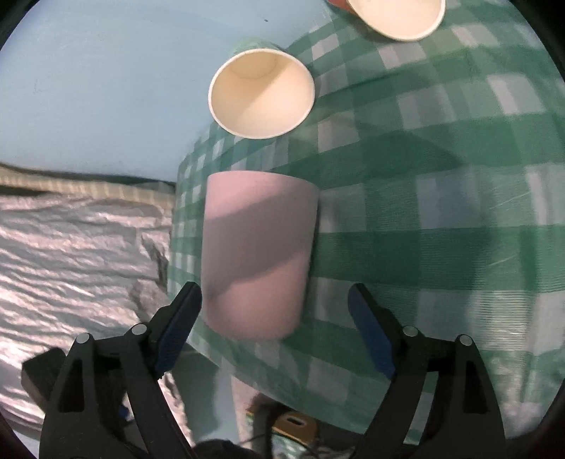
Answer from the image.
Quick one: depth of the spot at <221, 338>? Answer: 0.23 m.
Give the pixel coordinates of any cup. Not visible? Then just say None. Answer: <257, 254>
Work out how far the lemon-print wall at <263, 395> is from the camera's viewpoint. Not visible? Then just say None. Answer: None
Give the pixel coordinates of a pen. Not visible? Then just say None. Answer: None
